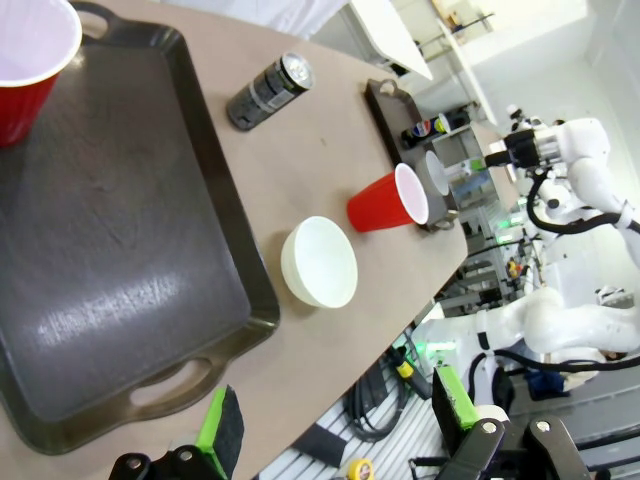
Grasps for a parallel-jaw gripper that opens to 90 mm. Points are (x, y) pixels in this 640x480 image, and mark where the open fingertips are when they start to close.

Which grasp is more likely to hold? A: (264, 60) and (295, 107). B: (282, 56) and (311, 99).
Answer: A

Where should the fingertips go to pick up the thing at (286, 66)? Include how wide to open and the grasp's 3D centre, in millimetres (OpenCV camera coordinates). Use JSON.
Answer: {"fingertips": [[264, 58], [299, 105]], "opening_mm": 72, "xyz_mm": [-45, -193, 398]}

